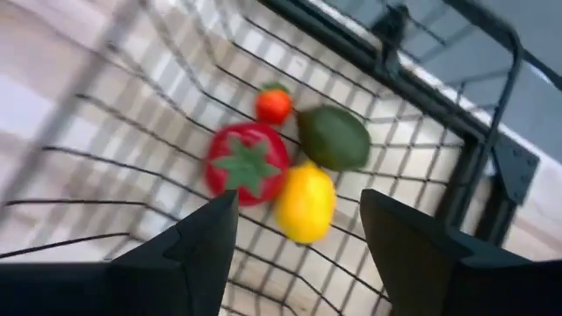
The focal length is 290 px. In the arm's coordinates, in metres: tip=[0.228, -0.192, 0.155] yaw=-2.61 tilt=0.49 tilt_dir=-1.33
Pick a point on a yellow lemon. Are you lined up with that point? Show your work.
Yellow lemon: pixel (305, 204)
Where the gripper would land: (271, 197)
Error right in the picture ≈ 0.028 m
Error up in the picture ≈ -0.006 m
Picture right, in the arm's axes = (cos(yaw), sin(yaw)) = (cos(-2.61), sin(-2.61)) = (-0.862, -0.507)
Picture up, in the arm's axes = (-sin(yaw), cos(yaw)) = (0.507, -0.862)
Move = error right · picture right + error up · picture up = 0.028 · (-0.862, -0.507) + (-0.006) · (0.507, -0.862) = (-0.027, -0.009) m
New position = tip + move = (0.228, -0.192) + (-0.027, -0.009) = (0.201, -0.201) m
Length of the move = √((-0.027)² + (-0.009)²) = 0.028 m
Lined up (within 0.02 m)? 0.028 ≥ 0.02, so no
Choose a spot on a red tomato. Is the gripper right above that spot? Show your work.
Red tomato: pixel (247, 163)
Where the gripper would land: (271, 197)
Error right in the picture ≈ -0.019 m
Error up in the picture ≈ 0.024 m
Picture right, in the arm's axes = (cos(yaw), sin(yaw)) = (cos(-2.61), sin(-2.61)) = (-0.862, -0.507)
Picture up, in the arm's axes = (-sin(yaw), cos(yaw)) = (0.507, -0.862)
Move = error right · picture right + error up · picture up = -0.019 · (-0.862, -0.507) + 0.024 · (0.507, -0.862) = (0.029, -0.011) m
New position = tip + move = (0.228, -0.192) + (0.029, -0.011) = (0.257, -0.203) m
Length of the move = √(0.029² + (-0.011)²) = 0.031 m
Lined up (within 0.02 m)? 0.031 ≥ 0.02, so no
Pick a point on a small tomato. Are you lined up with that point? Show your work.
Small tomato: pixel (273, 104)
Where the gripper would land: (271, 197)
Error right in the picture ≈ 0.004 m
Error up in the picture ≈ 0.079 m
Picture right, in the arm's axes = (cos(yaw), sin(yaw)) = (cos(-2.61), sin(-2.61)) = (-0.862, -0.507)
Picture up, in the arm's axes = (-sin(yaw), cos(yaw)) = (0.507, -0.862)
Move = error right · picture right + error up · picture up = 0.004 · (-0.862, -0.507) + 0.079 · (0.507, -0.862) = (0.037, -0.070) m
New position = tip + move = (0.228, -0.192) + (0.037, -0.070) = (0.265, -0.262) m
Length of the move = √(0.037² + (-0.070)²) = 0.079 m
Lined up (within 0.02 m)? 0.079 ≥ 0.02, so no
